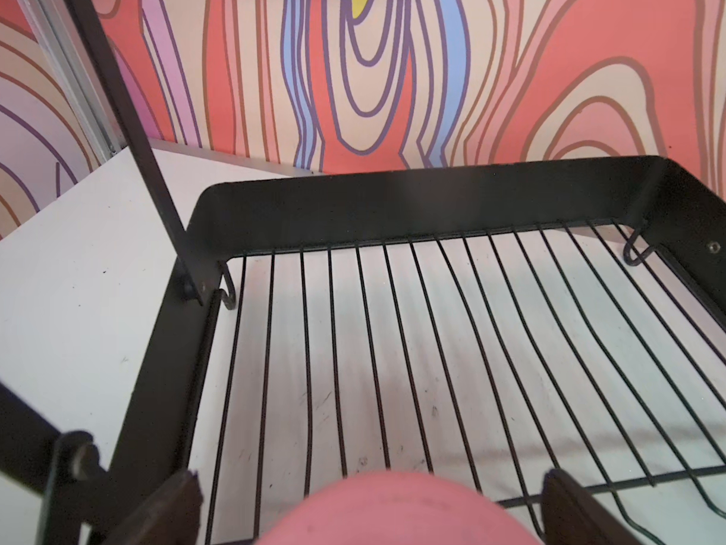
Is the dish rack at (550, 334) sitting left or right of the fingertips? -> right
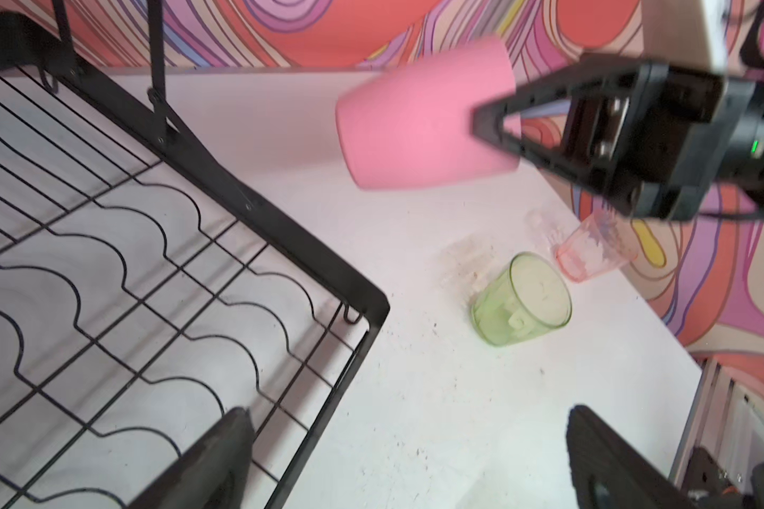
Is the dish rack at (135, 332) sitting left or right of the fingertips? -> left
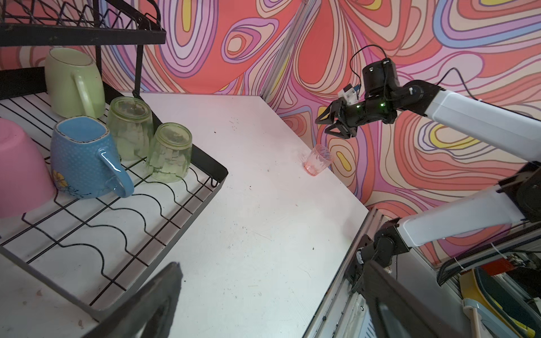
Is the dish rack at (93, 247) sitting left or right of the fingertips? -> left
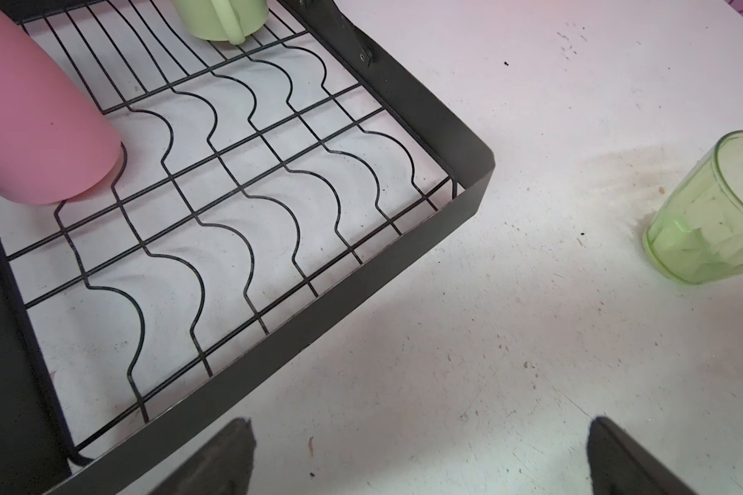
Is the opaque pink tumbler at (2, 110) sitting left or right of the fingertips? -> left
